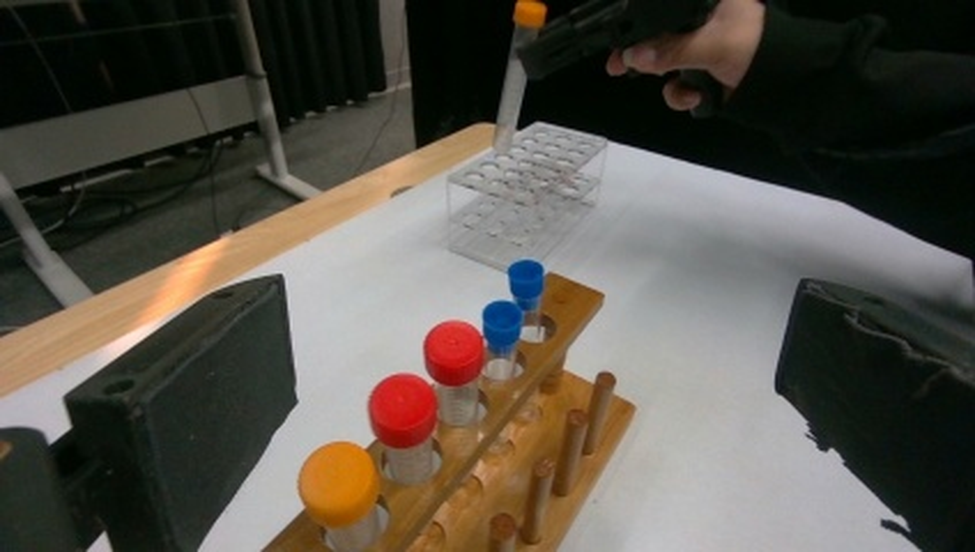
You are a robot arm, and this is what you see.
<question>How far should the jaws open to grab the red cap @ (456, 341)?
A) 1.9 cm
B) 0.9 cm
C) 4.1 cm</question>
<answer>A</answer>
